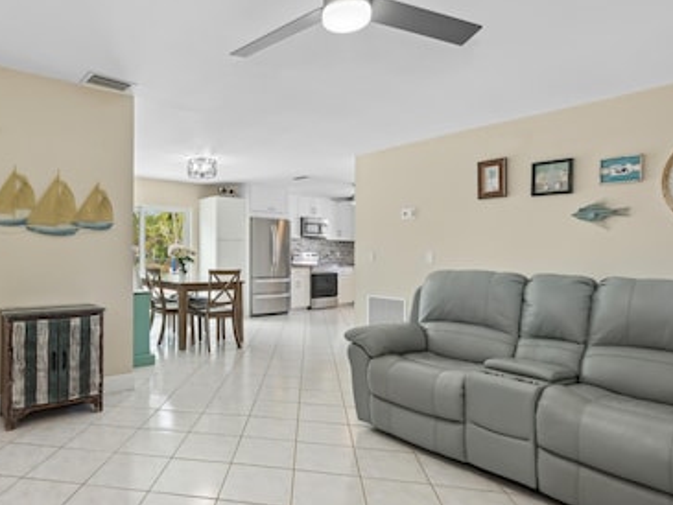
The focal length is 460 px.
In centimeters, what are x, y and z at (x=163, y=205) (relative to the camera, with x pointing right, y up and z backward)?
(-296, 79, -741)

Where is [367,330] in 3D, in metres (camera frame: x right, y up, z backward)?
(0.17, -0.52, -3.12)

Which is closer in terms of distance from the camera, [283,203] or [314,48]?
[314,48]

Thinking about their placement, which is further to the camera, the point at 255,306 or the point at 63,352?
the point at 255,306

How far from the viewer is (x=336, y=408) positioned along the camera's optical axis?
3.45 m

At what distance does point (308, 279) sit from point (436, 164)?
4.64 m

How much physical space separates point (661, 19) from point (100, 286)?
383 centimetres

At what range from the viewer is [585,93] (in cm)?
404

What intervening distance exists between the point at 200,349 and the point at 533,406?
3.82 meters

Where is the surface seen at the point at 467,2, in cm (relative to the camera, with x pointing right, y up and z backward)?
(61, 125, -256)

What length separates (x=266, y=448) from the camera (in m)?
2.62

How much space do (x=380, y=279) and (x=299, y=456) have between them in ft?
10.6

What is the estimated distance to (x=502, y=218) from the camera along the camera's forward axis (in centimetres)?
472

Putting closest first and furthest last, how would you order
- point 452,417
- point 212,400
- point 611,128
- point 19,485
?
point 19,485, point 452,417, point 212,400, point 611,128

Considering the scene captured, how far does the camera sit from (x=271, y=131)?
472 centimetres

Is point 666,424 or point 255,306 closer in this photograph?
point 666,424

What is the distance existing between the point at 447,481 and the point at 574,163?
298cm

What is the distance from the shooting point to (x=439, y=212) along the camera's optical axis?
5128 mm

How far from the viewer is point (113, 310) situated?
340cm

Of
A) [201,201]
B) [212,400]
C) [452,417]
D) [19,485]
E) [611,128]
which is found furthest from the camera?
[201,201]

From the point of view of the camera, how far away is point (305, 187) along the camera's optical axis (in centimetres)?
859

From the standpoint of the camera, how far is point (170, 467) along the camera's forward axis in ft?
7.45

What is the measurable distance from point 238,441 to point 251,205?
229 inches
